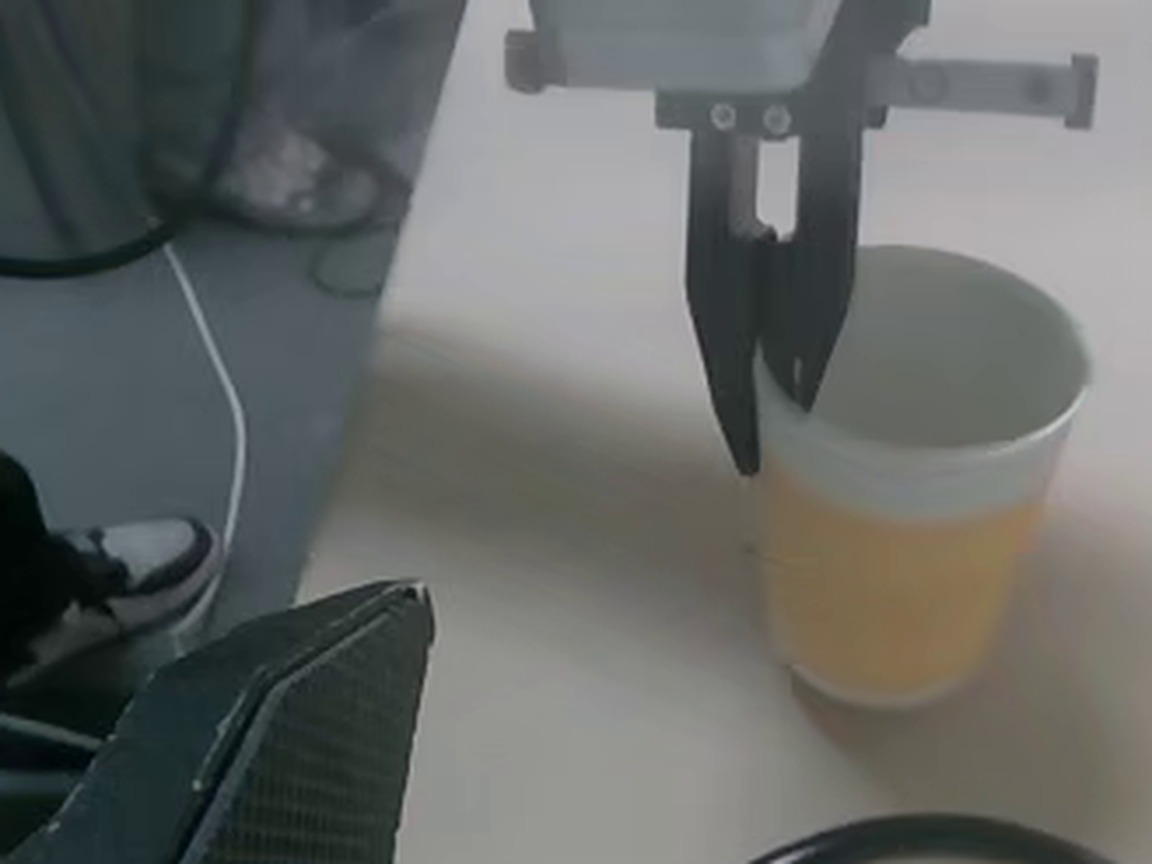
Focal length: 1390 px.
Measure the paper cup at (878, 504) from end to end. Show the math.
Actual span ≈ 10.7 cm
Endpoints: (815, 687), (964, 261)
Apparent span = sqrt((964 - 815)^2 + (687 - 261)^2) = 451 px
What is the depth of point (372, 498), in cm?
37.4
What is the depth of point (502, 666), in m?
0.340
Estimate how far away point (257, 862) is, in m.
0.069
